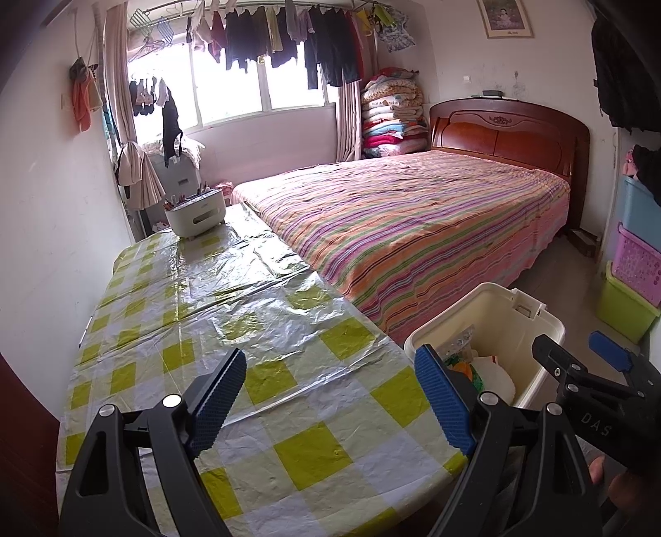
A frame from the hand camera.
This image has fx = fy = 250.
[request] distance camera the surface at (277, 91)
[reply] About 88.0 in from the camera.
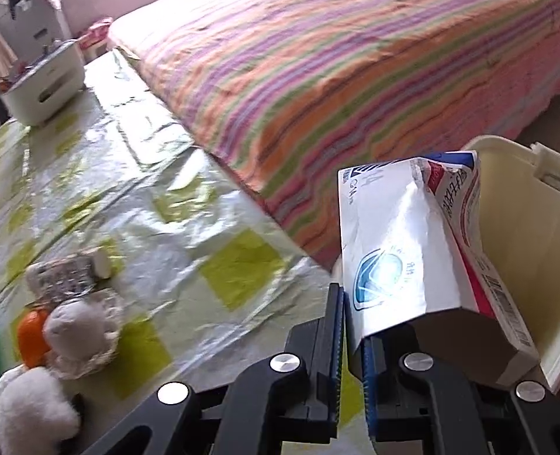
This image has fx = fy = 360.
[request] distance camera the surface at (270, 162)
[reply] About 15.4 in from the camera.
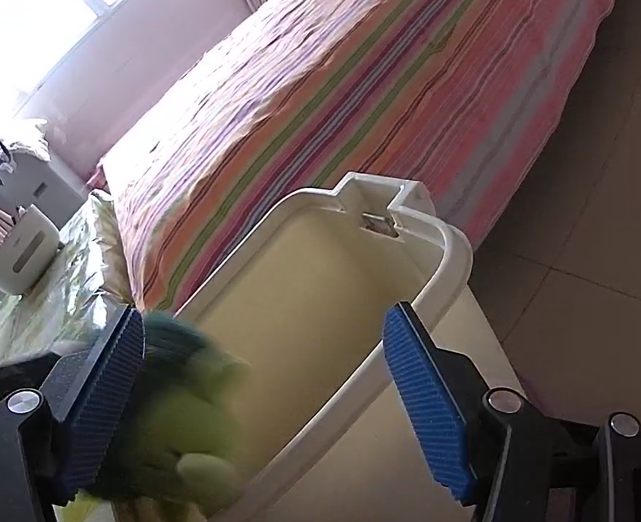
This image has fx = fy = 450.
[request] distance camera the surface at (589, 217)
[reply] About 25.3 in from the camera.
